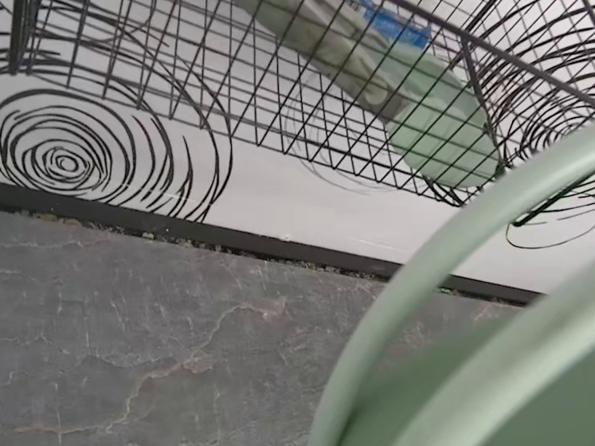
* **closest between the spot at pixel 122,399 and the spot at pixel 330,330:** The spot at pixel 122,399
* **closest between the spot at pixel 221,292 and the spot at pixel 114,424:** The spot at pixel 114,424
* **sensor-to-spot at pixel 230,444 distance:** 47.2cm
* **the spot at pixel 122,399 to the spot at pixel 230,444 straight line:** 9.8cm
